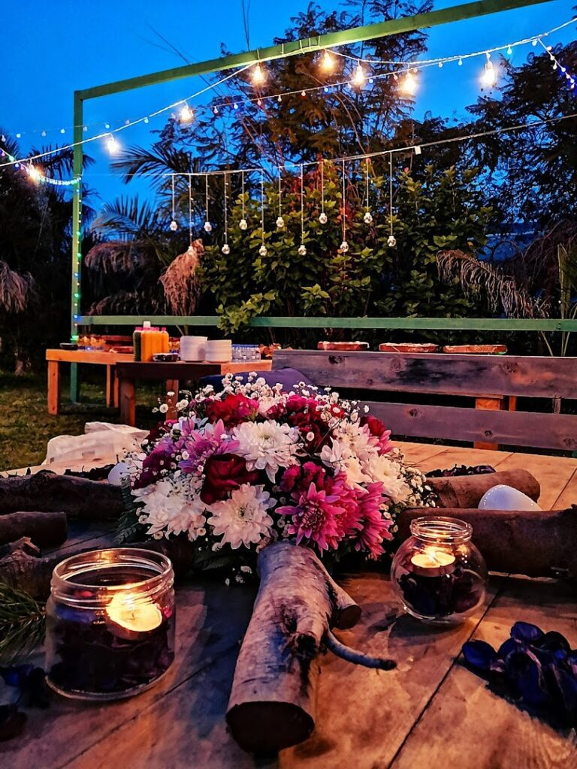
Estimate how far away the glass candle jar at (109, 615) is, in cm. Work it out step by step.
Edges: (109, 548), (109, 701)
Actual size ≈ 16.2 cm
Apparent size = 701 − 548 = 153 px
Focal length ≈ 640 px
Depth = focal length × actual size / apparent size = 640 × 16.2 / 153 = 67.8 cm
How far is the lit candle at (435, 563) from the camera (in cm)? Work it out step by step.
Edges: (410, 561), (455, 561)
Actual size ≈ 6.2 cm
Apparent size = 455 − 410 = 45 px
Depth = focal length × actual size / apparent size = 640 × 6.2 / 45 = 88.2 cm
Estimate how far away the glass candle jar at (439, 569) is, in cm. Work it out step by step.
Edges: (440, 517), (440, 623)
Actual size ≈ 14.7 cm
Apparent size = 623 − 517 = 106 px
Depth = focal length × actual size / apparent size = 640 × 14.7 / 106 = 88.8 cm
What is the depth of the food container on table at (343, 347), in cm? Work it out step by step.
Edges: (317, 346), (369, 346)
Actual size ≈ 34.6 cm
Apparent size = 369 − 317 = 52 px
Depth = focal length × actual size / apparent size = 640 × 34.6 / 52 = 425.8 cm
